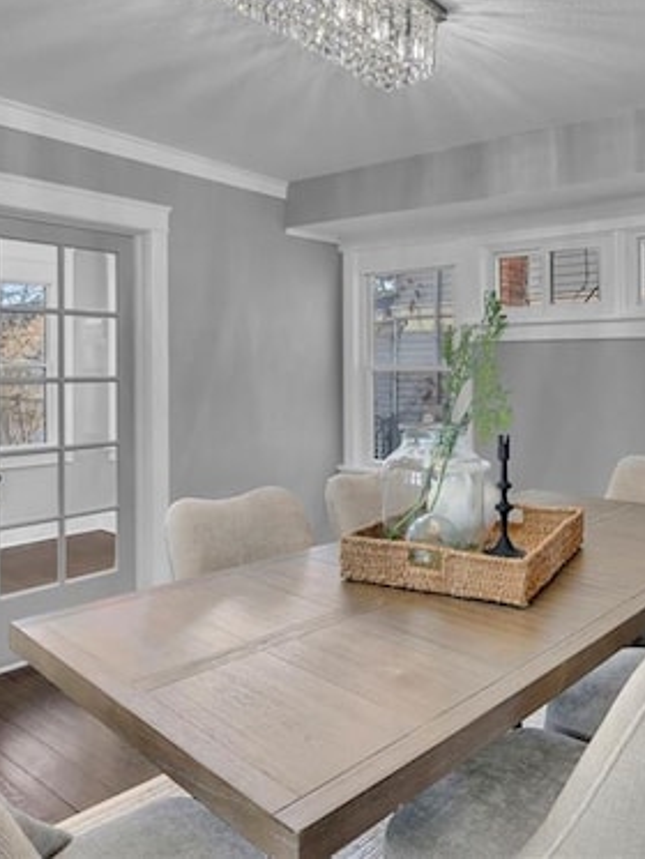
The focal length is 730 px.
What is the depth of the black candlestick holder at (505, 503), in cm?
175.6
